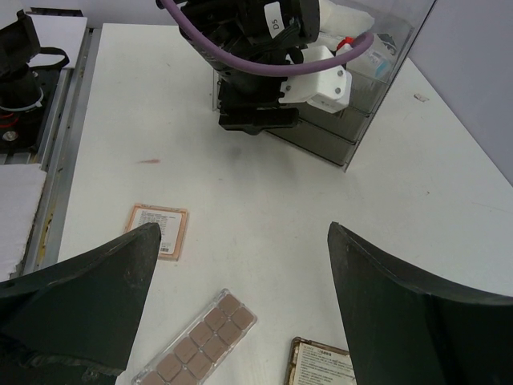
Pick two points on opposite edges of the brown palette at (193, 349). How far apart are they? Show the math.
Real size ≈ 5.0 cm
Edges: (179, 335), (213, 369)
Apparent size = √((213 - 179)² + (369 - 335)²) = 48 px
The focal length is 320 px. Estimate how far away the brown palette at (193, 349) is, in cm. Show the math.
Depth = focal length × real size / apparent size = 320 × 5.0 / 48 = 33.3 cm
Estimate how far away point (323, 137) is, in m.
0.491
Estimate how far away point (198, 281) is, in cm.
37.0
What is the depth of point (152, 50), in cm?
63.8
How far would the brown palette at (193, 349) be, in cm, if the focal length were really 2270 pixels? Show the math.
Depth = focal length × real size / apparent size = 2270 × 5.0 / 48 = 236.5 cm
